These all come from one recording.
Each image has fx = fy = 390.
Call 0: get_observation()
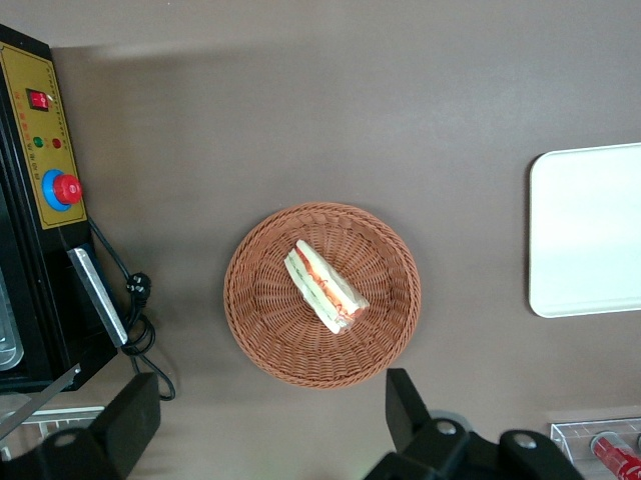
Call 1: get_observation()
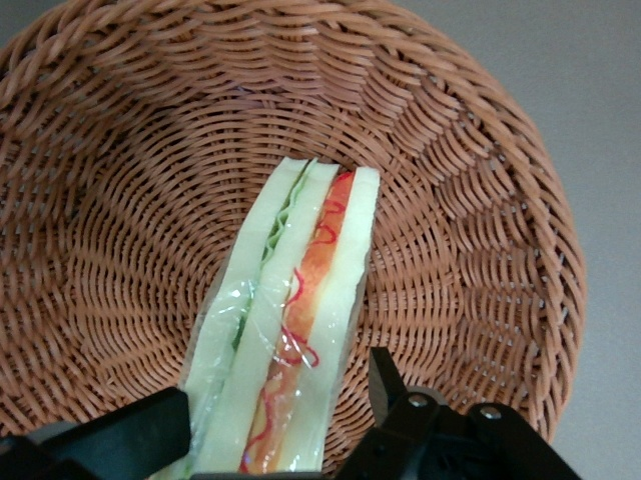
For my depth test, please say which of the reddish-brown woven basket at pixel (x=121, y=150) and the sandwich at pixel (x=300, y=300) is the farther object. reddish-brown woven basket
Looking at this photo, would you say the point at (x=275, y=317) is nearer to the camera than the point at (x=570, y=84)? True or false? True
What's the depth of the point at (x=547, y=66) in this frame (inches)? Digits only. 7.6
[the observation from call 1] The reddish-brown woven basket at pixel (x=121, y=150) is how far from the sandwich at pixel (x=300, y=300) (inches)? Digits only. 4.9
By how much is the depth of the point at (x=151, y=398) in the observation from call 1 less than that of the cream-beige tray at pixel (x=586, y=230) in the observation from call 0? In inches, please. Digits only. 19.0
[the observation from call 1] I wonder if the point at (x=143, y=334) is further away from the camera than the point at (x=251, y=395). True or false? True
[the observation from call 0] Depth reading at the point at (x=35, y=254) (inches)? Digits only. 19.0
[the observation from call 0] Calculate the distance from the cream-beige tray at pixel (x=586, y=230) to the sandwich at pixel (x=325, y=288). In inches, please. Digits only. 16.6
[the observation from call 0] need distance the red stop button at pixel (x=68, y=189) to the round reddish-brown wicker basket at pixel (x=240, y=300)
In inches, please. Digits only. 11.3
